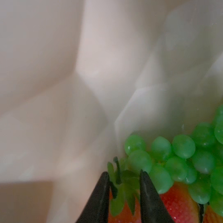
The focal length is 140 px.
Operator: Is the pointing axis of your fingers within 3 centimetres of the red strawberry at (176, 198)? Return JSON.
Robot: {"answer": false}
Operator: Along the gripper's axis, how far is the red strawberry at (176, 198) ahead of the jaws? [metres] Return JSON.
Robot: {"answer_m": 0.007}
